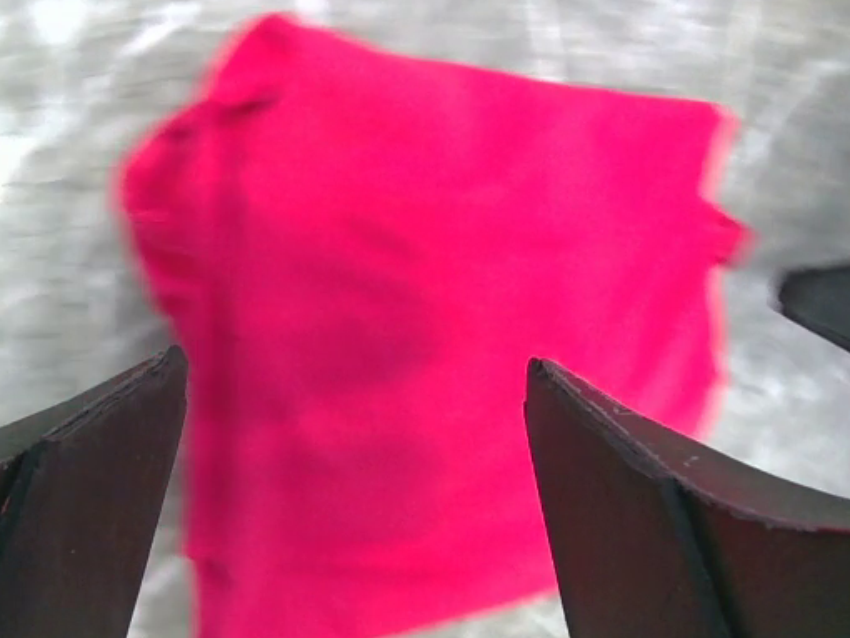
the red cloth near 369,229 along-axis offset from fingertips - 7.6 cm
